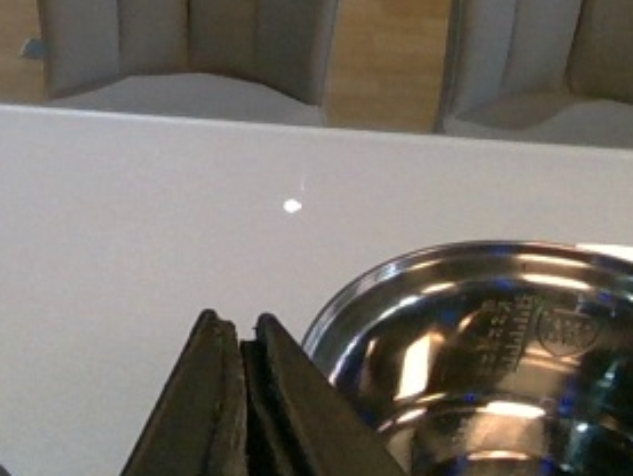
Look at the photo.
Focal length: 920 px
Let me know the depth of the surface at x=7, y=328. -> 58.4cm
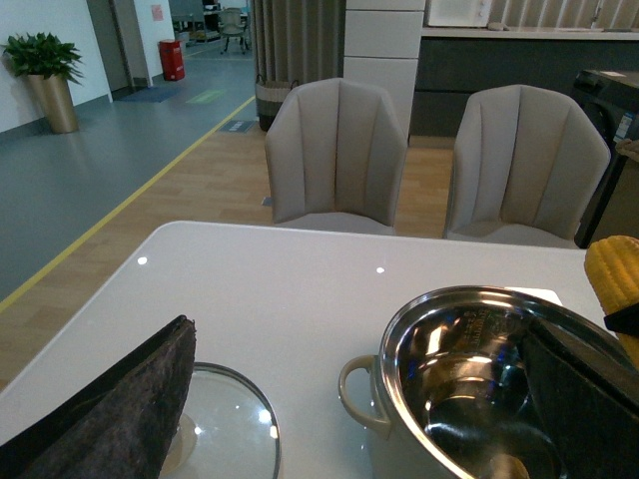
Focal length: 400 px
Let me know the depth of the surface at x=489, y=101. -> 120.6cm
